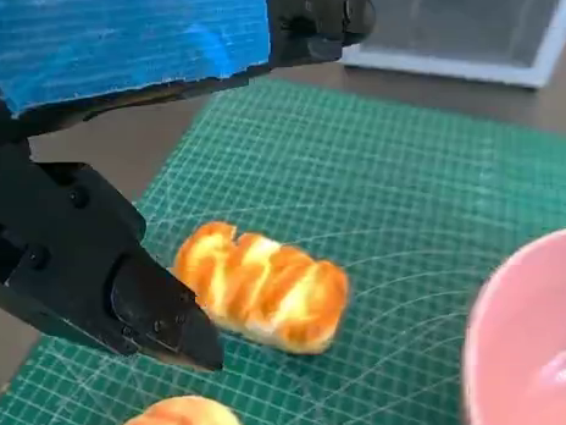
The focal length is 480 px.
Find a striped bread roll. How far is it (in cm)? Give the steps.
Location: (261, 287)
Edges: (176, 258), (340, 317)
Apparent size = √((340 − 176)² + (317 − 258)²) = 174 px
Real size ≈ 10.9 cm
Depth = focal length × real size / apparent size = 480 × 10.9 / 174 = 30.1 cm
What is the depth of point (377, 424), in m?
0.272
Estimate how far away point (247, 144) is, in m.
0.436
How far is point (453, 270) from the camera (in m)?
0.338
